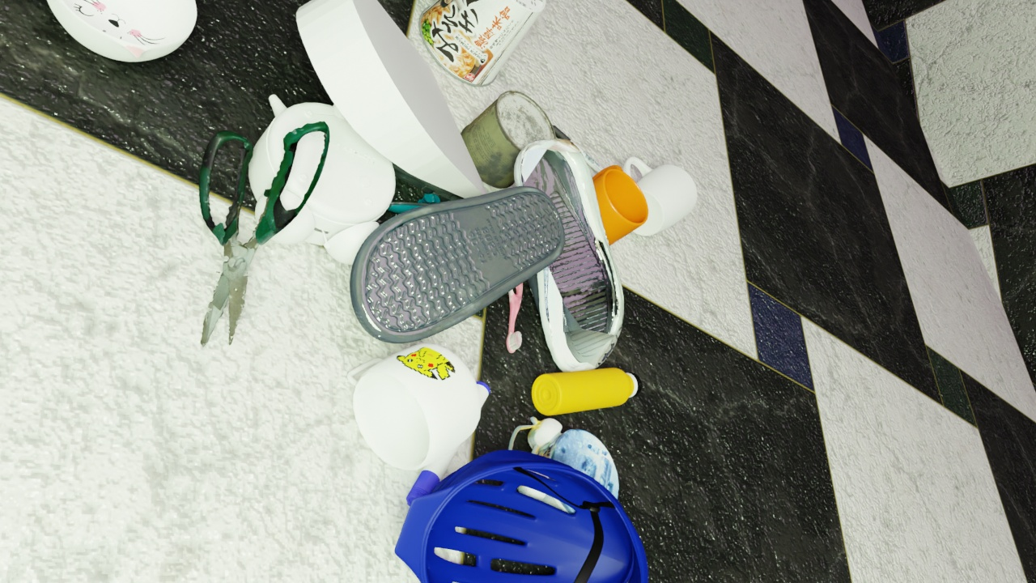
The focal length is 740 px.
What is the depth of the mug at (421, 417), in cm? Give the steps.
Opposite edges: (352, 393), (489, 393)
True size ≈ 11.6 cm
Size in the image = 489 − 352 = 137 px
Depth = focal length × true size ÷ size in the image = 740 × 11.6 ÷ 137 = 62.7 cm
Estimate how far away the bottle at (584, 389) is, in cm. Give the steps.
Opposite edges: (531, 396), (638, 385)
True size ≈ 11.8 cm
Size in the image = √((638 − 531)² + (396 − 385)²) = 108 px
Depth = focal length × true size ÷ size in the image = 740 × 11.8 ÷ 108 = 80.9 cm
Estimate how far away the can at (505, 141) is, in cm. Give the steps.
Opposite edges: (478, 173), (544, 112)
True size ≈ 10.6 cm
Size in the image = √((544 − 478)² + (173 − 112)²) = 90 px
Depth = focal length × true size ÷ size in the image = 740 × 10.6 ÷ 90 = 87.2 cm
